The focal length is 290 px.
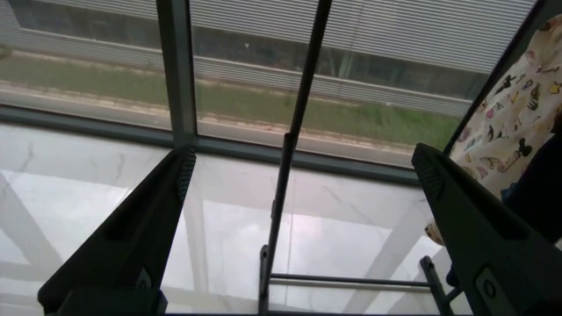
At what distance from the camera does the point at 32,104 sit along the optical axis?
1.418 m

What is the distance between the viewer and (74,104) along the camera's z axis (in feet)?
4.647

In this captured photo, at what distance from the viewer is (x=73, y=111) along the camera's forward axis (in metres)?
1.431
